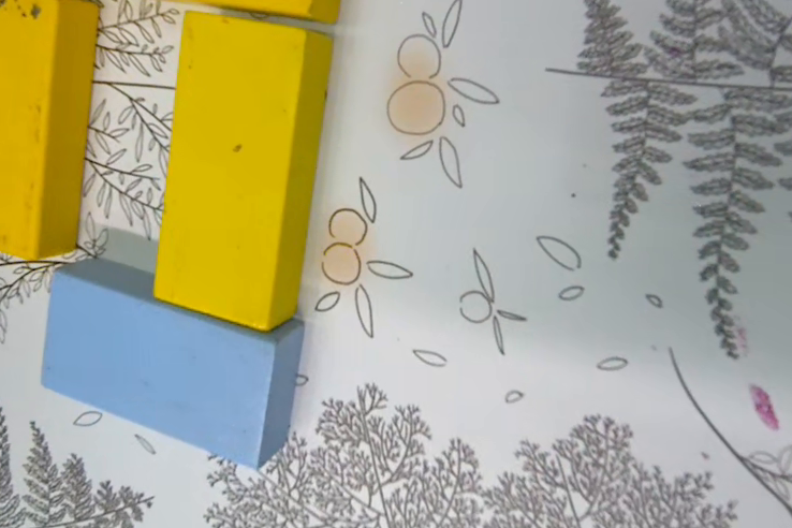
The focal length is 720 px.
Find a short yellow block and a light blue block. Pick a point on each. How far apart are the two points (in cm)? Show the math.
Short yellow block: at (252, 68), depth ~ 15.1 cm
Light blue block: at (166, 367), depth ~ 16.4 cm
Gap across the image ~ 6.5 cm
Depth gap = 16.4 - 15.1 = 1.3 cm
Total distance = sqrt(gap across the image**2 + depth gap**2) = sqrt(6.5**2 + 1.3**2) = 6.6 cm
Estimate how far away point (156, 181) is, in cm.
17.9
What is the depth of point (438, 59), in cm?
15.4
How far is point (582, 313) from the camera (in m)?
0.149
